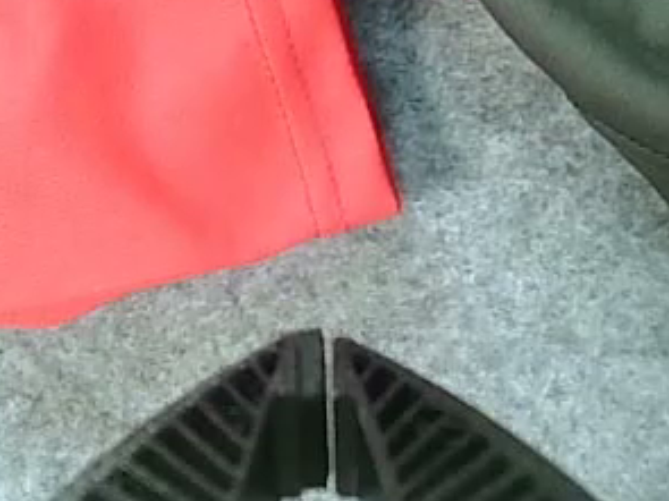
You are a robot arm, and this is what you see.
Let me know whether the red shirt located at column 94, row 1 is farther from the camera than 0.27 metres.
no
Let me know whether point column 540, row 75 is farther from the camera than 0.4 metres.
no
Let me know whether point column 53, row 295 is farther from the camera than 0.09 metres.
yes
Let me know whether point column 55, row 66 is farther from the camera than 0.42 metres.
no
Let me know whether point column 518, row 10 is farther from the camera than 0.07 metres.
yes
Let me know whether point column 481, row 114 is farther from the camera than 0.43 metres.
no
